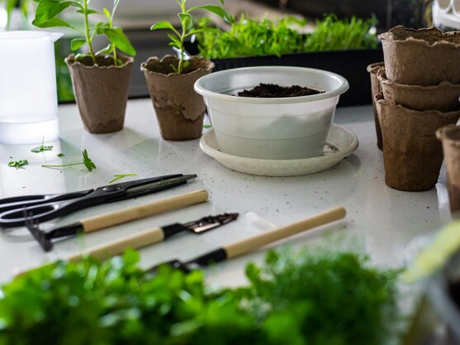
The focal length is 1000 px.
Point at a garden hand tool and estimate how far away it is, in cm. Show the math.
Pixel: (259, 240)
Opposite edges: (152, 268), (345, 212)
Size in pixels = sqrt((345 - 152)^2 + (268 - 212)^2) = 201 px
Actual size: about 16.3 cm
Depth = focal length * actual size / size in pixels = 1000 * 16.3 / 201 = 81.1 cm
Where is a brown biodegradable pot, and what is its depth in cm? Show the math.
Pixel: (412, 144)
Opposite edges: (410, 190), (413, 110)
Size in pixels = sqrt((413 - 410)^2 + (190 - 110)^2) = 80 px
Actual size: about 7.3 cm
Depth = focal length * actual size / size in pixels = 1000 * 7.3 / 80 = 91.2 cm
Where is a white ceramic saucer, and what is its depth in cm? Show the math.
Pixel: (286, 167)
Opposite edges: (207, 154), (356, 149)
Size in pixels = sqrt((356 - 207)^2 + (154 - 149)^2) = 149 px
Actual size: about 14.4 cm
Depth = focal length * actual size / size in pixels = 1000 * 14.4 / 149 = 96.6 cm
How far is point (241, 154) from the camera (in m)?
0.979
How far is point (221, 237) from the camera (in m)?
0.847
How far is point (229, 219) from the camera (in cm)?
87.0
